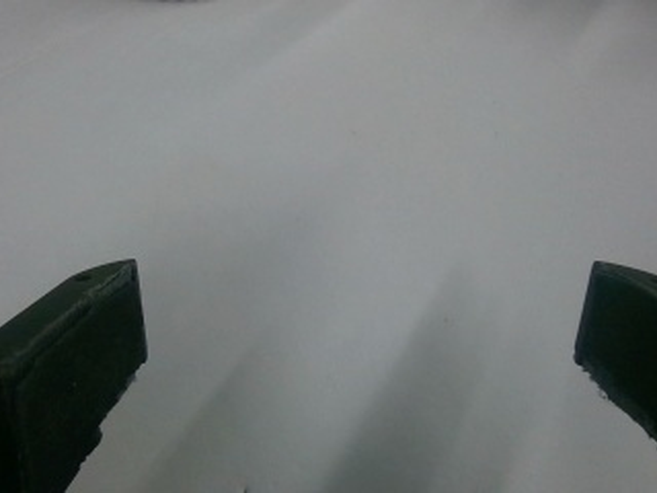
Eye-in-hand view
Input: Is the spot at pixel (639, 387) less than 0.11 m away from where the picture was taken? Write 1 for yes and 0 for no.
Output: 1
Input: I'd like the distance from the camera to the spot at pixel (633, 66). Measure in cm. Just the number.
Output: 24.3
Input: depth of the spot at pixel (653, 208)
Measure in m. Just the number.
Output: 0.186
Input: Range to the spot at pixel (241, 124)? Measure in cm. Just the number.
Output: 18.5
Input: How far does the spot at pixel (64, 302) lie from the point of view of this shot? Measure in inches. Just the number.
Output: 2.6
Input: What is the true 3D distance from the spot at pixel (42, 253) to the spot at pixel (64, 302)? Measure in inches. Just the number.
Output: 3.7
